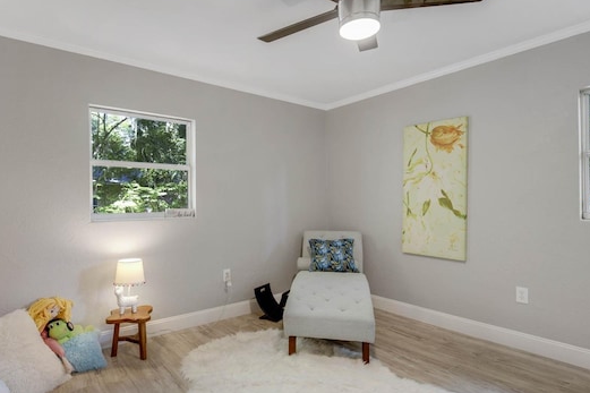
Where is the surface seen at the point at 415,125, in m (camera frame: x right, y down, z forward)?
(1.19, -0.71, 3.52)

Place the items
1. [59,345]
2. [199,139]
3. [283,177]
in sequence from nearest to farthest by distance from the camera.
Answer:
1. [59,345]
2. [199,139]
3. [283,177]

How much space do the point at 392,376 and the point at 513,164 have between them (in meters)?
1.94

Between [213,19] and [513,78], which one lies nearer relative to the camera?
[213,19]

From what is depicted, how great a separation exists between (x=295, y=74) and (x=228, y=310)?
2.45 meters

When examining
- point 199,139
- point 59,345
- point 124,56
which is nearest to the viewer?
point 59,345

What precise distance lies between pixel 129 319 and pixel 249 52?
2303mm

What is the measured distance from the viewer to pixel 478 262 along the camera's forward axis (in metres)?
3.06

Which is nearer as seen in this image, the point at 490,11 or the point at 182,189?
the point at 490,11

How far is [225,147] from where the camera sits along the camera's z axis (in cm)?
346

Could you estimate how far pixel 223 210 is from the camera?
135 inches

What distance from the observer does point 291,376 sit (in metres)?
2.22

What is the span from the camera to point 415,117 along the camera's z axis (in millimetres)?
3525

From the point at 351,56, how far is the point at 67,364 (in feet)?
10.4

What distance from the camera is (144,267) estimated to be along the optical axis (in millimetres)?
2872

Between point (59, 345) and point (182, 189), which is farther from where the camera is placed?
point (182, 189)

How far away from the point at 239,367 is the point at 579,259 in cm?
254

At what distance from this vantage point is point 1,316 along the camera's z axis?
2.17 m

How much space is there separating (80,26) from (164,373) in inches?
98.2

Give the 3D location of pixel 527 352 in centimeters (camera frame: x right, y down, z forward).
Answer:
(180, 122, 272)

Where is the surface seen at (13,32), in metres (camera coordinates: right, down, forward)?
(-2.00, -1.16, 2.30)

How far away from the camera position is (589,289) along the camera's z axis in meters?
2.51

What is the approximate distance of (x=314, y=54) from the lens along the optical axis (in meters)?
2.90
